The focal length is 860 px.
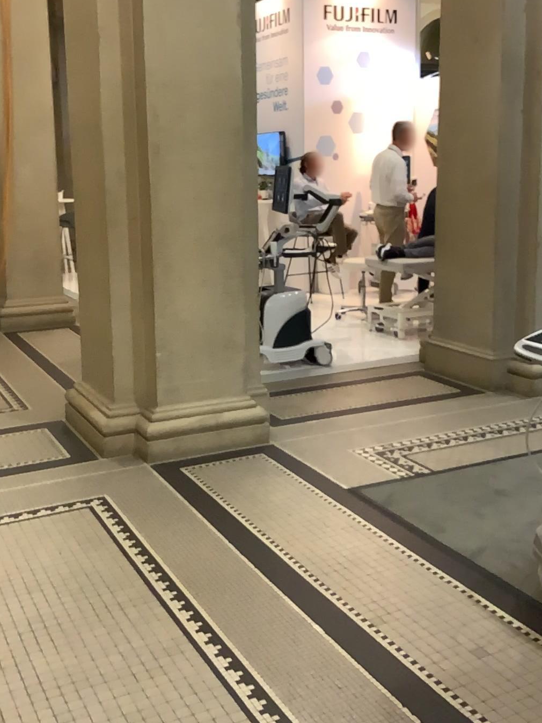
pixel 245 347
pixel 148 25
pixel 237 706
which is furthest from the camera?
pixel 245 347

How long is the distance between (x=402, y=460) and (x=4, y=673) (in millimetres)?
2365

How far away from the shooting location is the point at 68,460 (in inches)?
178

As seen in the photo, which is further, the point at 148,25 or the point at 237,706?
the point at 148,25

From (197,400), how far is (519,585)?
2084 millimetres

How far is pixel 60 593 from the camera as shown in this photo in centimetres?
318

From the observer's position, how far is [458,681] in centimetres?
263

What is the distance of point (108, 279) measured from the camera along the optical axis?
4702 mm

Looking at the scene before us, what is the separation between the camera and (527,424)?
5004 mm

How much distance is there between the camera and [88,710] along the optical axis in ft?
8.29

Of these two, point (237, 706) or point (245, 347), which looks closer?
point (237, 706)

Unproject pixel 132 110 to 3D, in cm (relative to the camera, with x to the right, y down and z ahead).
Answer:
(-69, -126, 424)

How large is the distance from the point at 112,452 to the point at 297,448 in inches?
38.9

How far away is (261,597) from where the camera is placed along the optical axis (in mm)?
3141

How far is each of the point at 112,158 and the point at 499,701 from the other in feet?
10.2

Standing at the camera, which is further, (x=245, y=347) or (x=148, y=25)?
(x=245, y=347)

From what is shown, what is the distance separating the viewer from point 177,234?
4.46 meters

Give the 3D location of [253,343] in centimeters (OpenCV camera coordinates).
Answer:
(-10, -10, 482)

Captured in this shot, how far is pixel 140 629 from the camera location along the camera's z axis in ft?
9.63

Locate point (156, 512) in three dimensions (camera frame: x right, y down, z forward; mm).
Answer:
(-506, 668, 3864)

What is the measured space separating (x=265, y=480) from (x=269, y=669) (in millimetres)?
1562

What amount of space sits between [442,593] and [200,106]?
8.68 feet

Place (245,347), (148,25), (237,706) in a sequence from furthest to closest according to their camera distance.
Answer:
(245,347)
(148,25)
(237,706)
